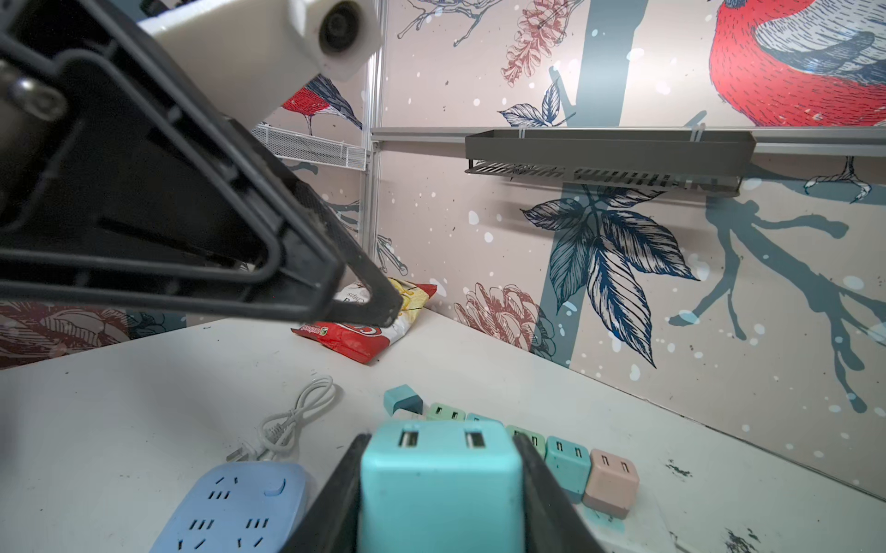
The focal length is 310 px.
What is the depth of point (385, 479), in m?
0.073
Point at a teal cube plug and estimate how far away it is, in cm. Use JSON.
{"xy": [441, 471], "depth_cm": 7.3}
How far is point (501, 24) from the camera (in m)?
0.669
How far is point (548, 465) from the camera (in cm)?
30.7
